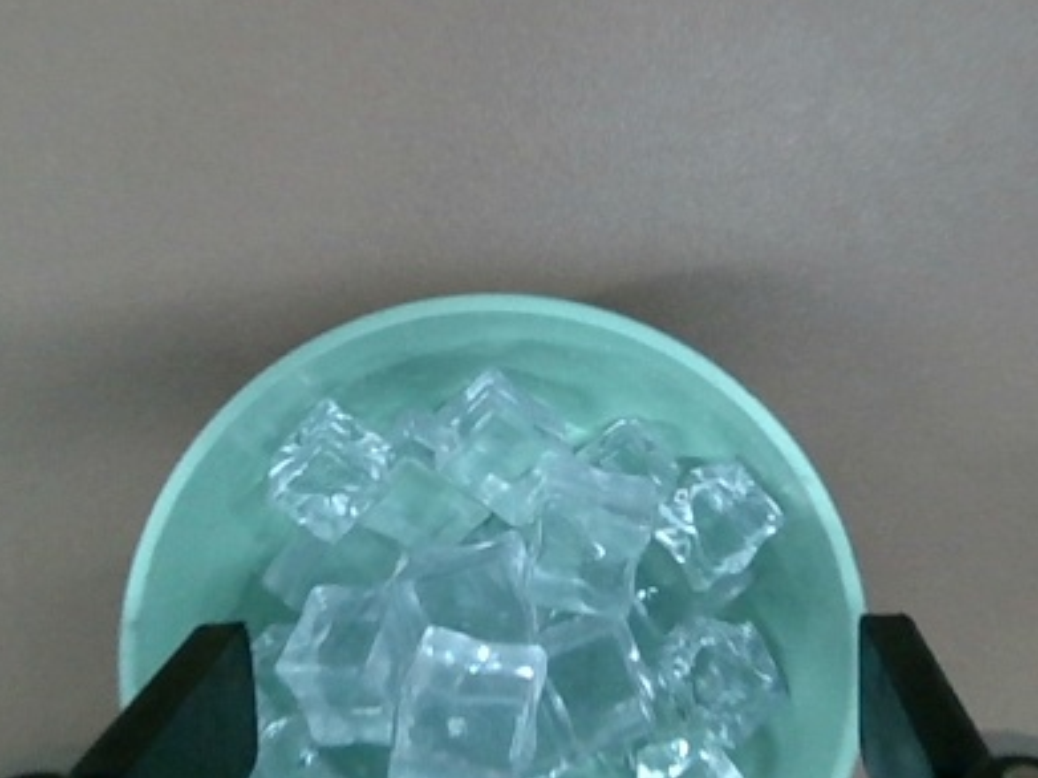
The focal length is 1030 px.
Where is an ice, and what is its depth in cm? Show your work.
Pixel: (468, 691)
Edges: (399, 703), (535, 727)
Apparent size = sqrt((535 - 399)**2 + (727 - 703)**2) = 138 px
Actual size ~ 2.8 cm
Depth = focal length * actual size / apparent size = 1030 * 2.8 / 138 = 20.9 cm
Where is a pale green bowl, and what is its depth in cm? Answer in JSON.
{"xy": [598, 365], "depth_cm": 19.6}
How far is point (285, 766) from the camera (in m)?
0.20
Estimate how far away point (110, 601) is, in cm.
23.5
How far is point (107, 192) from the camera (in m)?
0.23
